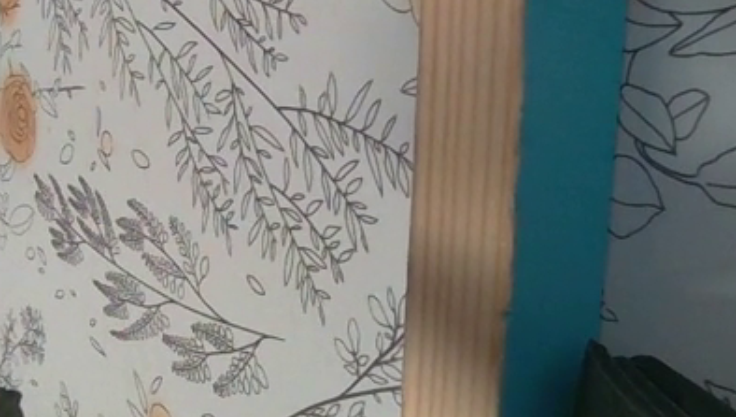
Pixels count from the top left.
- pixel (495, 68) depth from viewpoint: 93 millimeters.
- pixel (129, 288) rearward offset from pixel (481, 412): 89 millimeters.
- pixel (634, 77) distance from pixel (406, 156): 37 millimeters.
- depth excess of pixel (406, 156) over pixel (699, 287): 28 millimeters.
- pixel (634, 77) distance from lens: 96 millimeters.
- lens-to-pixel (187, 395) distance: 176 millimeters.
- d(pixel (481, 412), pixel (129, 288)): 113 millimeters.
